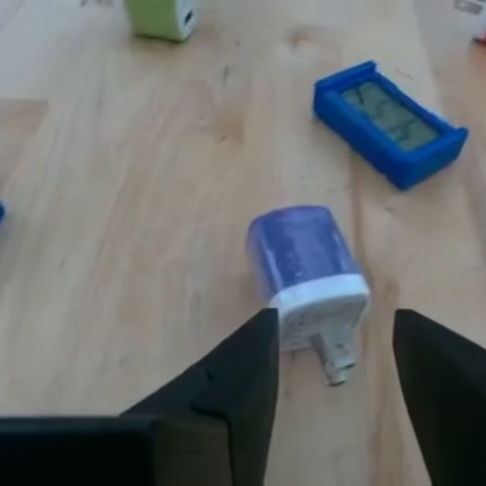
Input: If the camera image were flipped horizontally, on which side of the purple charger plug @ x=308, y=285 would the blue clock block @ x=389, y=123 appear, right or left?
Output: Left
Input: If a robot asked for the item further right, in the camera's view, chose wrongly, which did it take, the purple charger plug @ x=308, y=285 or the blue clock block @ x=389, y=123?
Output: The purple charger plug
